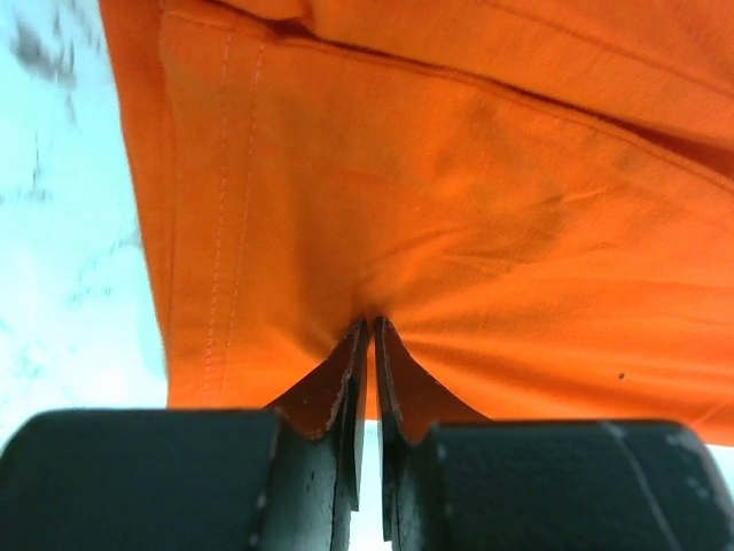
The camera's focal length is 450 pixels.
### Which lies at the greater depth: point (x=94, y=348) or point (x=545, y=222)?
Point (x=94, y=348) lies farther out.

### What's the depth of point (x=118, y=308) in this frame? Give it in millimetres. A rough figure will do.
142 mm from the camera.

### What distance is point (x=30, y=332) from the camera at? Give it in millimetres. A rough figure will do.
146 mm.

